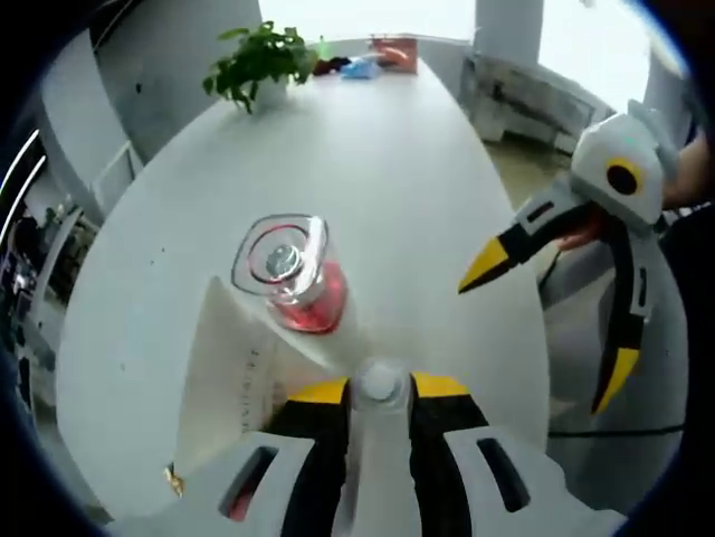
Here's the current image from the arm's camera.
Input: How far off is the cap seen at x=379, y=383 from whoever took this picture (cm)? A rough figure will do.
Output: 10 centimetres
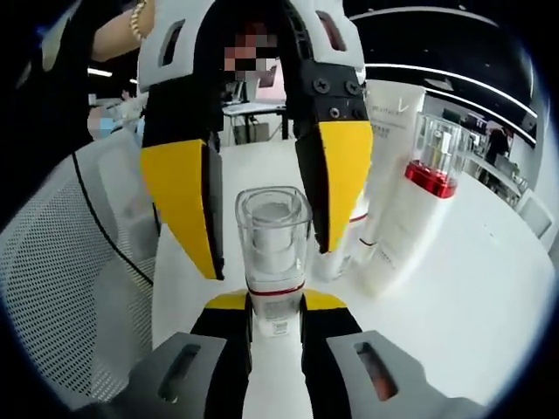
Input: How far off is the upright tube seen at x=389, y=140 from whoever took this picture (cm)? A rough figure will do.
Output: 12 centimetres
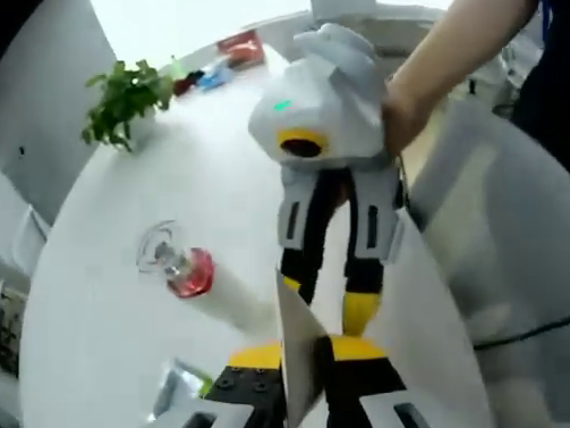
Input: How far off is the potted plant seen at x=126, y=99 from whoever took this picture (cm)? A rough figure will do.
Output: 59 centimetres
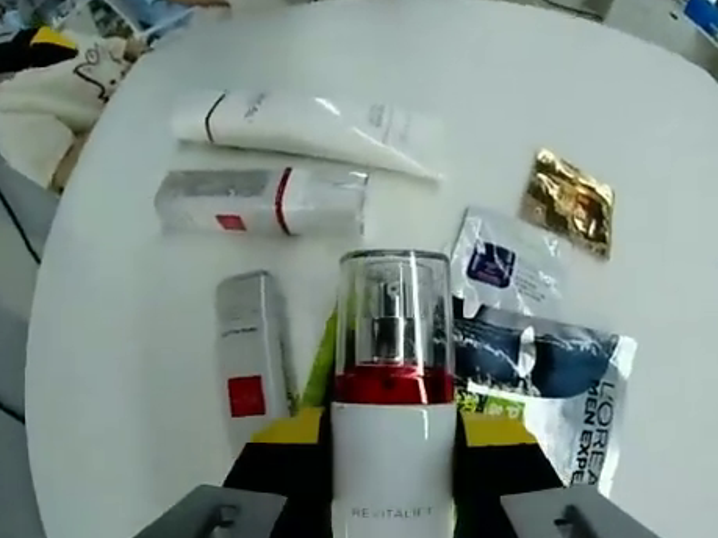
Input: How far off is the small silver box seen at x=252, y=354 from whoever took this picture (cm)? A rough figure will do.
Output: 12 centimetres
